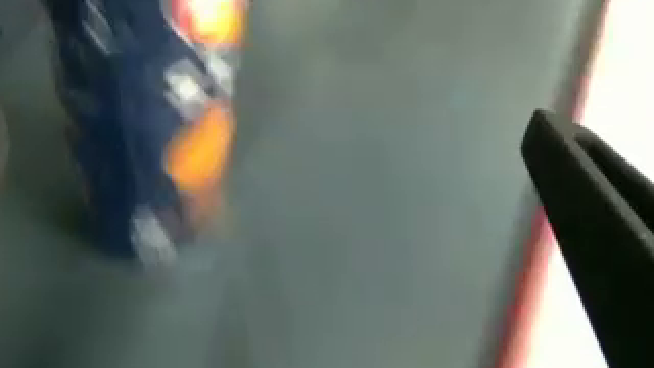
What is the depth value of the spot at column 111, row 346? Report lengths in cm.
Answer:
about 27.5 cm
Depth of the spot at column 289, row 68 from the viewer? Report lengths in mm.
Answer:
about 374 mm
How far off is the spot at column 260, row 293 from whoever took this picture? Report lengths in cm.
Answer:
about 29.8 cm
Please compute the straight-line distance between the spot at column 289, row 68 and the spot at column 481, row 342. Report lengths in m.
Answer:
about 0.173 m
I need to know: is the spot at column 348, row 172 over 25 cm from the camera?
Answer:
yes
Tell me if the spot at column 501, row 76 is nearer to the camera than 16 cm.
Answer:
no
